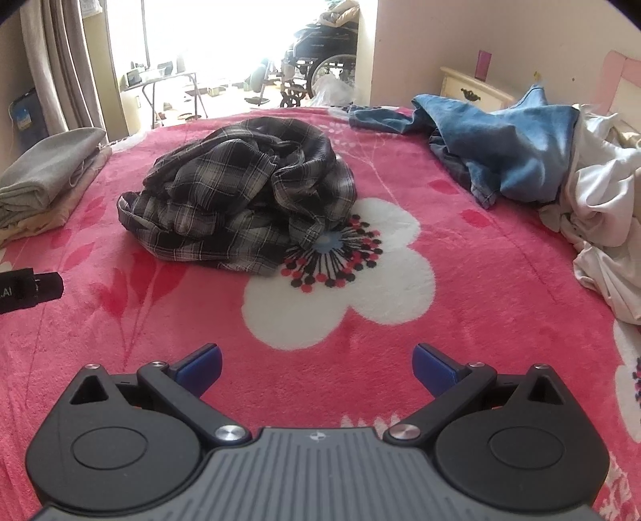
How far is pixel [413, 231] to pixel [449, 198] (inches)?
about 4.6 in

Between pixel [82, 290] and pixel [391, 142], which is further from where the shot was taken?
pixel [391, 142]

For this image, determine the depth of pixel [410, 201]. Report lengths in inches.
about 15.2 in

i need the depth for pixel [413, 231]
Report lengths in inches.
about 13.4 in

How far do you reckon pixel [82, 290] is from pixel [391, 142] (inches)?
about 21.8 in

Say the depth of pixel [567, 193]. Report lengths in inches.
about 13.0 in

